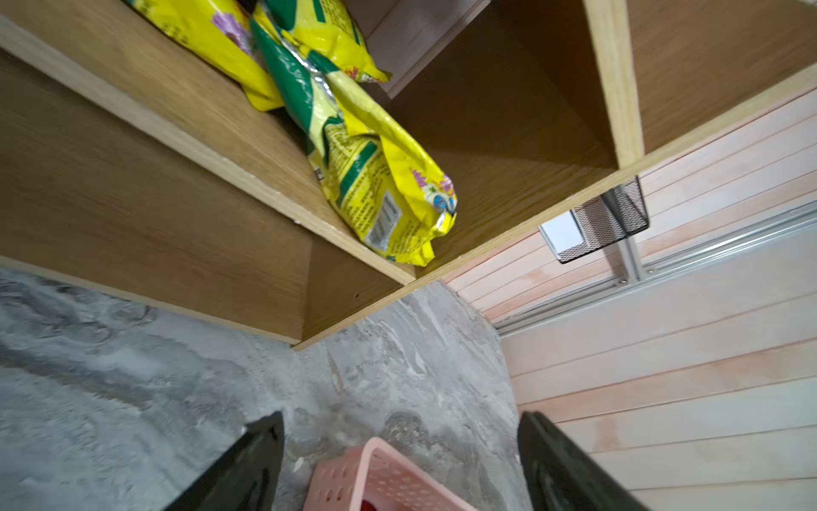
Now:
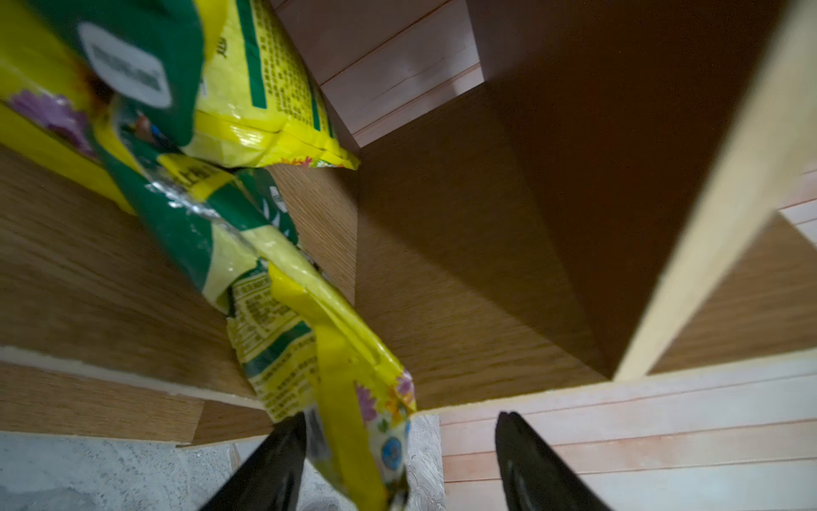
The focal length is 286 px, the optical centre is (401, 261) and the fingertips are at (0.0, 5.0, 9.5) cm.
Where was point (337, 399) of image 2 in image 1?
[401, 176]
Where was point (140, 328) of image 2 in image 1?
[276, 170]
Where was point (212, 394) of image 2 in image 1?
[320, 223]
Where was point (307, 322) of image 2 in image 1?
[373, 141]
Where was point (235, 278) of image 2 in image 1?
[325, 121]
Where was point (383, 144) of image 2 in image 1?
[410, 87]
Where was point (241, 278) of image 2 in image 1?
[329, 123]
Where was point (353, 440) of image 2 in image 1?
[415, 194]
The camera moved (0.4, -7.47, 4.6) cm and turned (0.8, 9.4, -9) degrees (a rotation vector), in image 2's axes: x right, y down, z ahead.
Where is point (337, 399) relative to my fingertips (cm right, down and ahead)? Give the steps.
In image 1: (401, 176)
Lens distortion: small
Without the rotation = (401, 176) rotated by (-0.8, -9.4, 9) degrees = (367, 177)
Parallax in y = 177 - 399 = -222 px
Pixels from centre = 177 - 261 = -84 px
Depth = (focal length * move down - pixels from centre * move ahead) / parallax = (286 * (-7.47) - (-84) * 4.6) / (-222) = (-2136.42 - (-386.4)) / (-222) = -1750.02 / (-222) = 7.9 cm
Right of the camera: about -1.8 cm
Down from the camera: about 3.6 cm
Offset = (right, down, depth) - fingertips = (-1.8, 3.6, 7.9) - (0.0, 5.0, 9.5) = (-1.8, -1.4, -1.6) cm
Would the fingertips close on that exact spot? no
